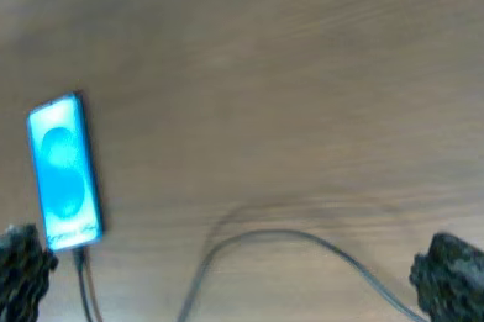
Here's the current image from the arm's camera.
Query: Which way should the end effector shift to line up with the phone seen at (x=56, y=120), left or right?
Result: left
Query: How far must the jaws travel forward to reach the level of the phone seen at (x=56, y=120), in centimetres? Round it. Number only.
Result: 32
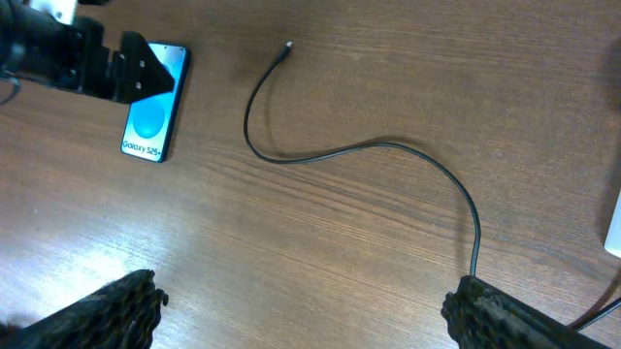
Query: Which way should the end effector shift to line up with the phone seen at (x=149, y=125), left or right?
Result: left
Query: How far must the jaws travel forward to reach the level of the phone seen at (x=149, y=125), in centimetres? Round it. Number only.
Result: 34
